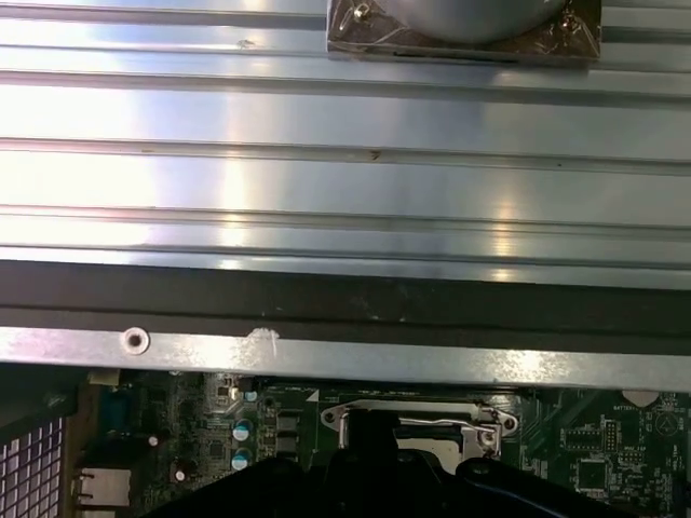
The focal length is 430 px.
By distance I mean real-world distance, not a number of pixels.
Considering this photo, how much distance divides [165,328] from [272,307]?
0.02 m

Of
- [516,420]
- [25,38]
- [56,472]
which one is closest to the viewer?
[56,472]

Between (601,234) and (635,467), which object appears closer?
(635,467)

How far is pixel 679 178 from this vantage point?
25.3 cm

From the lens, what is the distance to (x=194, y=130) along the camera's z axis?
246 mm

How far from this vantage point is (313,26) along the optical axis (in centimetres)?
25.1

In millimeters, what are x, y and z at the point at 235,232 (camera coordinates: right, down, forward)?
(-64, -19, 253)

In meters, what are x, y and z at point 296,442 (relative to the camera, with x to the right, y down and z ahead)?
(-0.025, 0.093, 0.223)

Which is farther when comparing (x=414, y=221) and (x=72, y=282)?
(x=414, y=221)

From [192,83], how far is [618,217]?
26.3 cm

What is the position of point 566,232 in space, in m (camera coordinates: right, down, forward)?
(0.133, -0.020, 0.254)

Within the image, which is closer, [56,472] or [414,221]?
[56,472]

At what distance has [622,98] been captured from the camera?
25.4 centimetres

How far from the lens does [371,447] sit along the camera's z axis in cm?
12.3

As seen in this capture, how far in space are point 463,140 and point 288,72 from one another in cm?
11.1

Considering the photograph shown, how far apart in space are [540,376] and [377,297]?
33mm

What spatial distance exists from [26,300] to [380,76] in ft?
0.75

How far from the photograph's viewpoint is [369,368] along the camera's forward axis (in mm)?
77

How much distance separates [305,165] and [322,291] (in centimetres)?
19.0

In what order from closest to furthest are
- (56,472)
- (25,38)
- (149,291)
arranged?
(149,291), (56,472), (25,38)

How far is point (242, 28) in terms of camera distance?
0.25 meters

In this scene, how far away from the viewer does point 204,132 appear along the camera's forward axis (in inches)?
9.68

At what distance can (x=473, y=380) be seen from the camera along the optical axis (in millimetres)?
77
